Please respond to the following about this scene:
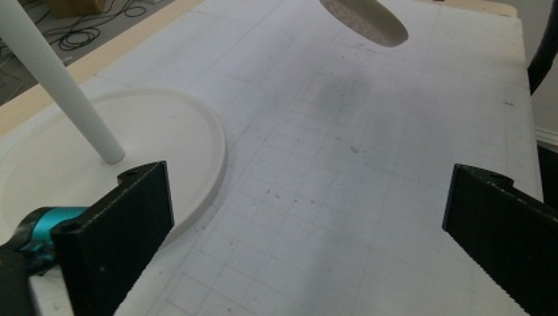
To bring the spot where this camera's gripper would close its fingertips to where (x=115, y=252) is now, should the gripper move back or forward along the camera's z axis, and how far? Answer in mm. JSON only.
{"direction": "back", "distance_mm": 46}

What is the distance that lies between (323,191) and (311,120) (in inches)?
3.59

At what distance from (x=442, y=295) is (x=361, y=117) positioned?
0.183m

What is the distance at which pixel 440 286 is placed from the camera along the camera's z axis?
0.662 ft

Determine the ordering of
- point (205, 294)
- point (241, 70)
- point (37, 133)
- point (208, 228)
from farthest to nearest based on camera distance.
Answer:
1. point (241, 70)
2. point (37, 133)
3. point (208, 228)
4. point (205, 294)

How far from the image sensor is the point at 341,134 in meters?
0.297

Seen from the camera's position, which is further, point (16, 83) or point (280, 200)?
point (16, 83)

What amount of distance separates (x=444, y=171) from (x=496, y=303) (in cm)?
11.2

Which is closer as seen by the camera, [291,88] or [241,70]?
[291,88]

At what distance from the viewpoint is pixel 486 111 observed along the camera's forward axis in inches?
12.51

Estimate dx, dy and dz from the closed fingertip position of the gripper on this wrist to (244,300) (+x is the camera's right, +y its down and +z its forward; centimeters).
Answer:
(-3.4, 9.2, 8.4)

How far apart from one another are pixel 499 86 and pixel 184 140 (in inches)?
14.72

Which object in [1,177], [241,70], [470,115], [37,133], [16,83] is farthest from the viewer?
[16,83]

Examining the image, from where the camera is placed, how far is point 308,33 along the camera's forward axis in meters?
0.431

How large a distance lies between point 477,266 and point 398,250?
0.057 m

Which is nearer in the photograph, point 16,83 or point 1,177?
point 1,177

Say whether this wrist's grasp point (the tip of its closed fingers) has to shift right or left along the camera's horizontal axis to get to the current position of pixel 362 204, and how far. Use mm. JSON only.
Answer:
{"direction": "right", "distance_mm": 62}

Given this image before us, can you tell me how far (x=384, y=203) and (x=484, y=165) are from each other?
0.112 meters

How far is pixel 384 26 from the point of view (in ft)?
0.754

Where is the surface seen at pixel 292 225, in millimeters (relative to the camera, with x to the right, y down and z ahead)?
(11, 55, 233)

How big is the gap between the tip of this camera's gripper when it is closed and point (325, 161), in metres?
0.165

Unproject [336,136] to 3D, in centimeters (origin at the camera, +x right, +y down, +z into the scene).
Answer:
(5.9, -2.3, 29.6)

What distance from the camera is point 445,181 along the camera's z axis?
0.259m

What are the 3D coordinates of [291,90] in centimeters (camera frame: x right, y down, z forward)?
(1.5, -8.2, 34.5)

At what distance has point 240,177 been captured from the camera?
265 millimetres

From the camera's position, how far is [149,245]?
8.2 cm

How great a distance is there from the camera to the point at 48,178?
0.253 metres
